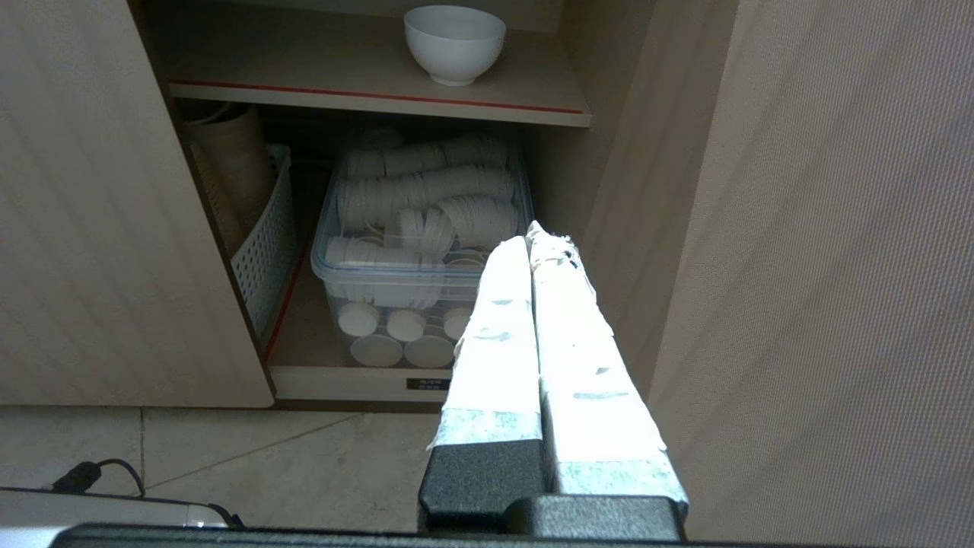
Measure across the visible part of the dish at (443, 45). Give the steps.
True size ~ 10.4 cm
Edge pixels: (408, 45), (503, 45)
Apparent size = 503 - 408 = 95 px
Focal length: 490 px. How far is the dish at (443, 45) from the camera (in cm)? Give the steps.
Distance from the camera = focal length * true size / apparent size = 490 * 10.4 / 95 = 53.6 cm
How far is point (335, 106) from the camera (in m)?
0.540
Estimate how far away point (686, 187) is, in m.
0.351
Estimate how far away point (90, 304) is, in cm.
56.7
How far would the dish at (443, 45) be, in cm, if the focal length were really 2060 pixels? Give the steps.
Distance from the camera = focal length * true size / apparent size = 2060 * 10.4 / 95 = 225.5 cm
